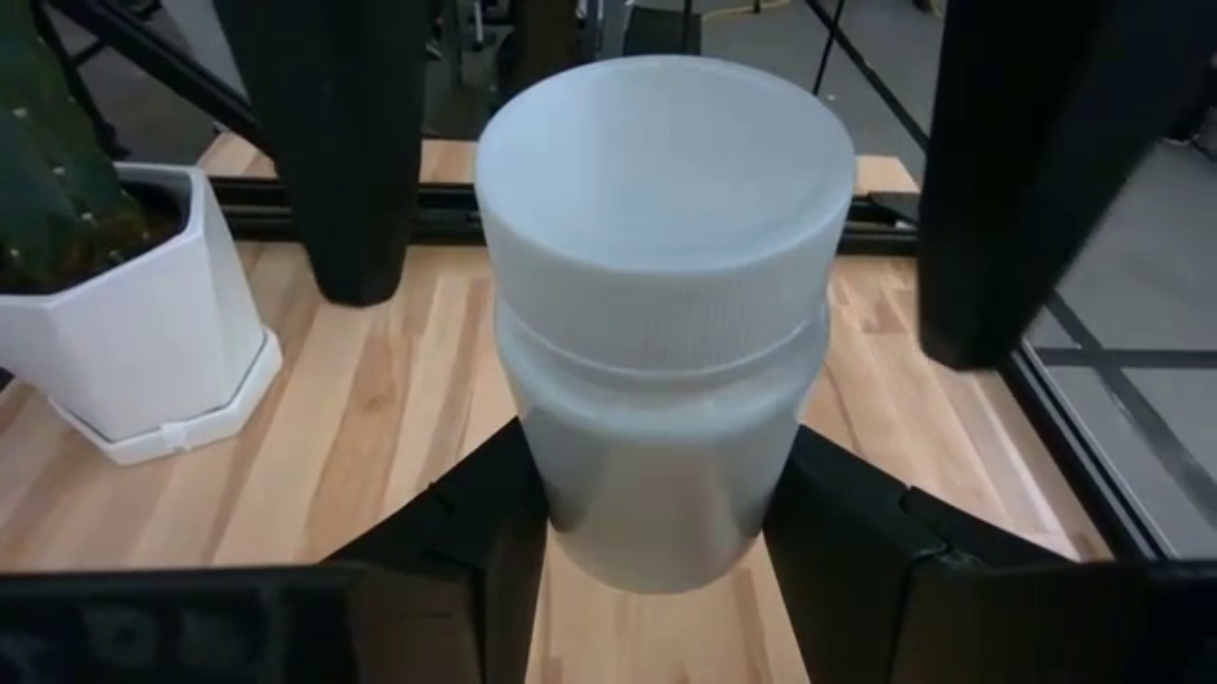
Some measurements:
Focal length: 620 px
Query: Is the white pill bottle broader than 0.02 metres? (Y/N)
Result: Y
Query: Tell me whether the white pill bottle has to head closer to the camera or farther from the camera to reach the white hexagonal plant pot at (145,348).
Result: farther
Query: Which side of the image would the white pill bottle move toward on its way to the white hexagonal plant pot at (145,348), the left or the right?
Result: left
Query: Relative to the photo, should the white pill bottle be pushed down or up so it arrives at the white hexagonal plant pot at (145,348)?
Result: down
